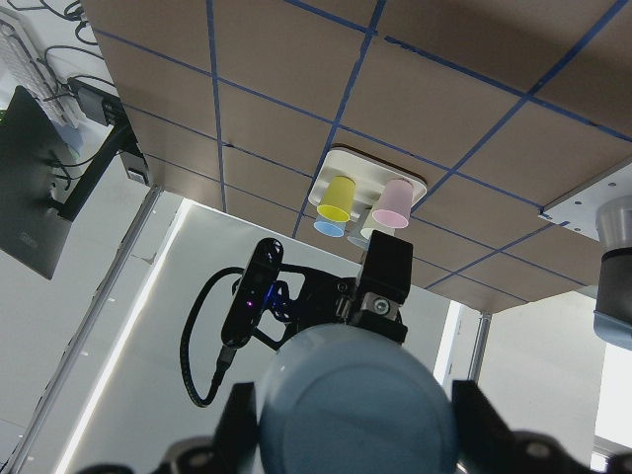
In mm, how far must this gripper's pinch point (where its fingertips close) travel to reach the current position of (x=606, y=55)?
577

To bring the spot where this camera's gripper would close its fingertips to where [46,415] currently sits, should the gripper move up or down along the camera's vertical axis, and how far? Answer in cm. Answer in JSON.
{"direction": "down", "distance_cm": 42.8}

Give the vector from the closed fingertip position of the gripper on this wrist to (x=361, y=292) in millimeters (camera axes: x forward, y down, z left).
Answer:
(90, -27, -12)

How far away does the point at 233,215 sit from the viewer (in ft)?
4.974

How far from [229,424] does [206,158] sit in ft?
3.658

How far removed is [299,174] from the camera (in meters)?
1.086

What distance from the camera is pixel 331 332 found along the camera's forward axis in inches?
6.13

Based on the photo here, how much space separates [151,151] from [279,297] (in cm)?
103.3

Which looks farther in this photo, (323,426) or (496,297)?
(496,297)

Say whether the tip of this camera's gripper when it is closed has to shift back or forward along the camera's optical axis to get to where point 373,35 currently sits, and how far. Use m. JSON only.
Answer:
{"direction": "forward", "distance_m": 0.473}

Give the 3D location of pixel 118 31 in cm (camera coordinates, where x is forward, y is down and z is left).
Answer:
(81.1, -36.5, 35.2)

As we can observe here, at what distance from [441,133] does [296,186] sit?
45.9 centimetres

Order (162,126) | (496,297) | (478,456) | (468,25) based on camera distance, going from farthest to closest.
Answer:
1. (496,297)
2. (162,126)
3. (468,25)
4. (478,456)

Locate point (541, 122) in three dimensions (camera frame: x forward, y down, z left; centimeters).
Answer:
(68.0, -16.9, -33.1)

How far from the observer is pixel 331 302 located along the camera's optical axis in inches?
12.71

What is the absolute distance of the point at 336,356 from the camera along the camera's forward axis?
0.452 ft

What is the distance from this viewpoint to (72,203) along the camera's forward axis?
1.178 m

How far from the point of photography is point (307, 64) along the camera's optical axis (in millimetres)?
731

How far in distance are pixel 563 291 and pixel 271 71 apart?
942mm

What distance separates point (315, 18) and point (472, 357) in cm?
125.1

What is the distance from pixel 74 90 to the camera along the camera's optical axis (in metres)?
1.202

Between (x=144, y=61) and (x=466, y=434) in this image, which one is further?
(x=144, y=61)

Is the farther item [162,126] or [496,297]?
[496,297]

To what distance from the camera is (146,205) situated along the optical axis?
1453 mm

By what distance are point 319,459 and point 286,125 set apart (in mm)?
836

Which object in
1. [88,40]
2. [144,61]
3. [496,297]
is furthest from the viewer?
[496,297]

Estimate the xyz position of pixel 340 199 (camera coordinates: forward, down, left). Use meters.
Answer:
(1.014, -0.082, -0.049)
